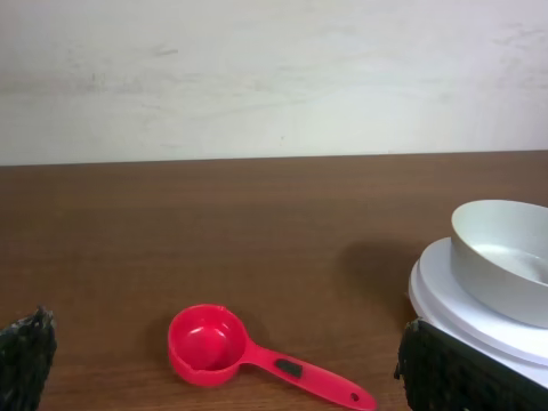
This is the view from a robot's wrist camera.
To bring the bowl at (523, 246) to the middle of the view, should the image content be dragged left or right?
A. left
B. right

A

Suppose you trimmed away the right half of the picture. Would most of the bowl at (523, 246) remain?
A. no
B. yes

A

